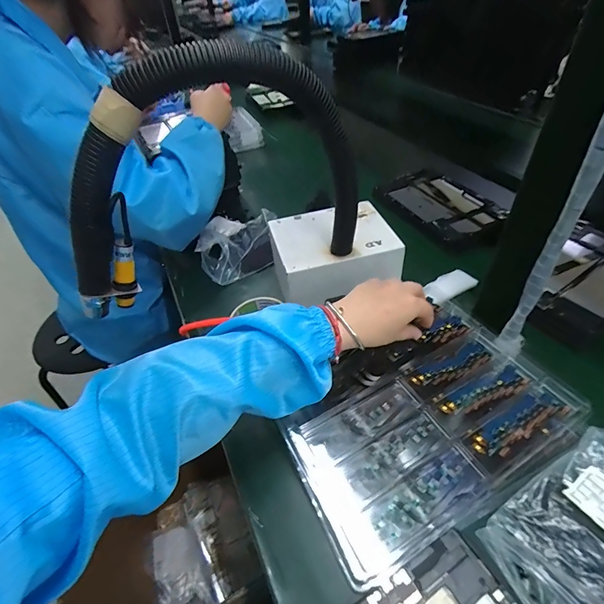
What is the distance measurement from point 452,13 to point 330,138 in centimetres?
157.2

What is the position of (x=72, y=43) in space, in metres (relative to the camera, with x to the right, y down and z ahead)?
(-0.401, -0.451, 0.630)

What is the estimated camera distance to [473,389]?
0.388m

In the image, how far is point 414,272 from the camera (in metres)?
0.644

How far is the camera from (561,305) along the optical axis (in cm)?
47.9

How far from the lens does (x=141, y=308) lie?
30.99 inches

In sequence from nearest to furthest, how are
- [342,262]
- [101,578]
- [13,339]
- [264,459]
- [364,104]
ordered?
[264,459], [342,262], [101,578], [13,339], [364,104]

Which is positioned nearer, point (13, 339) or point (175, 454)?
point (175, 454)

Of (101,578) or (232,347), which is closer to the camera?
(232,347)

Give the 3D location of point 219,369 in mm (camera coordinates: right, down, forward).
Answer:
(-69, 56, 301)

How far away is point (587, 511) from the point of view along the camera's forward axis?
1.001 feet

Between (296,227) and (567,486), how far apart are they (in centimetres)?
41.0

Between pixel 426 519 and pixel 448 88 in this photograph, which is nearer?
pixel 426 519

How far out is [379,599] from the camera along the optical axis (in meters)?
0.271

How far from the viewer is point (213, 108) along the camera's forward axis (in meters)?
0.689

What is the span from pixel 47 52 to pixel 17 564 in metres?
0.740

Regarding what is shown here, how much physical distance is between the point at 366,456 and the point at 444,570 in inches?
4.05

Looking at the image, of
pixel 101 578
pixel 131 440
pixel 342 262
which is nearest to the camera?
pixel 131 440

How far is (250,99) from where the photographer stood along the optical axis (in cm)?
125.3

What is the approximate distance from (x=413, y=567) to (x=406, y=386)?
0.161m

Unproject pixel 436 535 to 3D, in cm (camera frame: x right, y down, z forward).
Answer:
(11.1, 19.2, 29.7)

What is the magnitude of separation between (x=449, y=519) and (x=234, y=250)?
0.476 metres

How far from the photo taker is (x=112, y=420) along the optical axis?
0.267 metres
